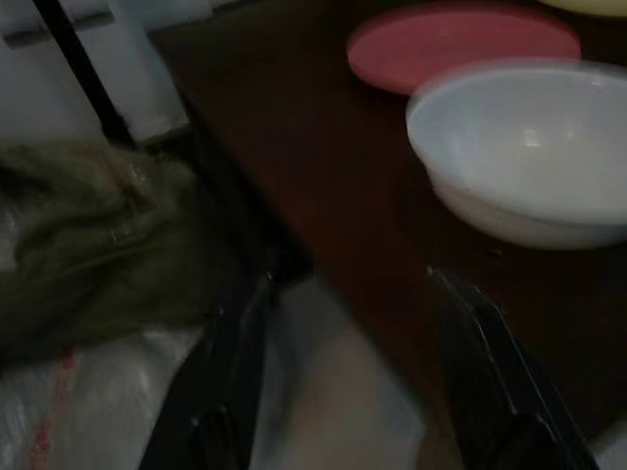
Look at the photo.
the point at (27, 427) camera range (centimeters)	63.6
the point at (397, 51) z distance from camera (centimeters)	41.5
lens-to-white bowl at (519, 158) distance (centimeters)	25.8
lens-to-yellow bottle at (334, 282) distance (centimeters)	not in frame
